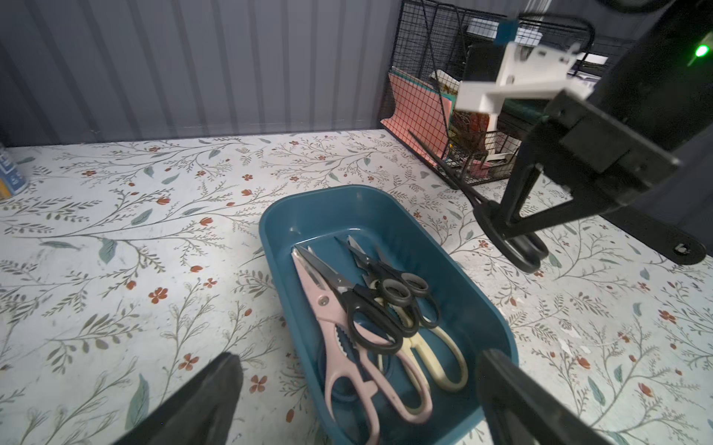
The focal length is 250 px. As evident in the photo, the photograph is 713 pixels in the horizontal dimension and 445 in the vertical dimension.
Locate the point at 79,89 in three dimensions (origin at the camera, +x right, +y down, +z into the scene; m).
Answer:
(-0.451, -0.202, 0.406)

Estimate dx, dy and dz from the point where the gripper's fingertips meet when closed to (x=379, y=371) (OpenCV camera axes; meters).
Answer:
(0.021, 0.073, 0.124)

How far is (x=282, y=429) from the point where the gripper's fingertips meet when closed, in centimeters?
14.6

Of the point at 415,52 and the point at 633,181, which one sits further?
the point at 415,52

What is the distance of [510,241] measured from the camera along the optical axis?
0.202 meters

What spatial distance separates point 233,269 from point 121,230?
0.149 m

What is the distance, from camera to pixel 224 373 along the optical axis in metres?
0.085

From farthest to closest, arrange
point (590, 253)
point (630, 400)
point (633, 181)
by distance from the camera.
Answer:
point (590, 253) > point (630, 400) > point (633, 181)

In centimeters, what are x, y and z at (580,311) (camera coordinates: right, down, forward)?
(28.0, 10.5, 31.0)

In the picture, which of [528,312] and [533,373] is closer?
[533,373]

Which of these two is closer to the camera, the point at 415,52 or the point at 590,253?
the point at 590,253

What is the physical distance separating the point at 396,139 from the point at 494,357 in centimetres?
57.5

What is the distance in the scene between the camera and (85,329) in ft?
0.714

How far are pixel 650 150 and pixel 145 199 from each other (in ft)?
1.583

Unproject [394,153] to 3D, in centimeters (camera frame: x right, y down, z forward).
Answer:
(8.6, -14.2, 55.6)

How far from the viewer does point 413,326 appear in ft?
0.750

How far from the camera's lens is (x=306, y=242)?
0.321 metres

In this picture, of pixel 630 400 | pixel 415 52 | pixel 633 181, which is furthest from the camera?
pixel 415 52

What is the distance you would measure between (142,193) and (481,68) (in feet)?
1.410

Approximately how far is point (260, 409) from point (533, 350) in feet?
0.896

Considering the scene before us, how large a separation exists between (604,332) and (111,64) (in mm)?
787

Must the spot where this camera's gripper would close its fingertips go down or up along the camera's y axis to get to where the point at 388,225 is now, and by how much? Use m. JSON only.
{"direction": "up", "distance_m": 0.046}

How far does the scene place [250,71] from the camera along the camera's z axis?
48.9 cm

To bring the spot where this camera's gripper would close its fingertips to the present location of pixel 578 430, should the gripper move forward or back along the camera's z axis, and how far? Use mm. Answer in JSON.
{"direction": "back", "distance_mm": 36}

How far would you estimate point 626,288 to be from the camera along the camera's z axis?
0.351 metres

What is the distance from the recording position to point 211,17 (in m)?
0.421

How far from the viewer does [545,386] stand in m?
0.241
